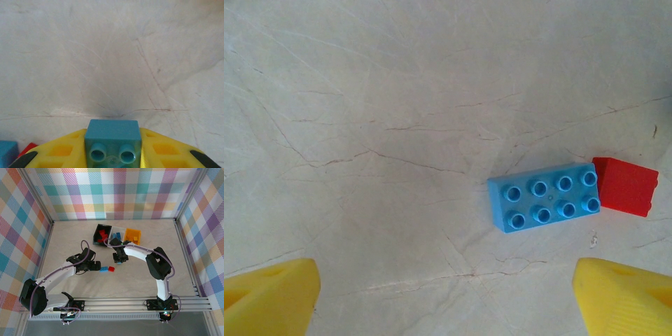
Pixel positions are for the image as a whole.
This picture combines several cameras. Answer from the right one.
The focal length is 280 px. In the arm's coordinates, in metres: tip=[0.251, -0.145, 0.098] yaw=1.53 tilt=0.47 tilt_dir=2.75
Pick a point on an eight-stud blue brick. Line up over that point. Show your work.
Eight-stud blue brick: pixel (544, 197)
Where the gripper would land: (423, 223)
Error right in the image ≈ 0.070 m
Error up in the image ≈ 0.017 m
Image right, in the arm's axes = (cos(yaw), sin(yaw)) = (cos(1.53), sin(1.53)) = (0.041, 0.999)
Image up, in the arm's axes = (-sin(yaw), cos(yaw)) = (-0.999, 0.041)
Move = error right × image right + error up × image up = 0.070 × (0.041, 0.999) + 0.017 × (-0.999, 0.041) = (-0.014, 0.071) m
Goal = tip + move = (0.251, -0.145) + (-0.014, 0.071) = (0.237, -0.074) m
Length of the move = √((-0.014)² + 0.071²) = 0.072 m
Already lined up (within 0.02 m)? 0.072 ≥ 0.02, so no
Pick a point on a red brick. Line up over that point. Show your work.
Red brick: pixel (625, 185)
Where the gripper would land: (423, 223)
Error right in the image ≈ 0.128 m
Error up in the image ≈ 0.022 m
Image right, in the arm's axes = (cos(yaw), sin(yaw)) = (cos(1.53), sin(1.53)) = (0.041, 0.999)
Image up, in the arm's axes = (-sin(yaw), cos(yaw)) = (-0.999, 0.041)
Move = error right × image right + error up × image up = 0.128 × (0.041, 0.999) + 0.022 × (-0.999, 0.041) = (-0.017, 0.129) m
Goal = tip + move = (0.251, -0.145) + (-0.017, 0.129) = (0.234, -0.016) m
Length of the move = √((-0.017)² + 0.129²) = 0.130 m
Already lined up (within 0.02 m)? 0.130 ≥ 0.02, so no
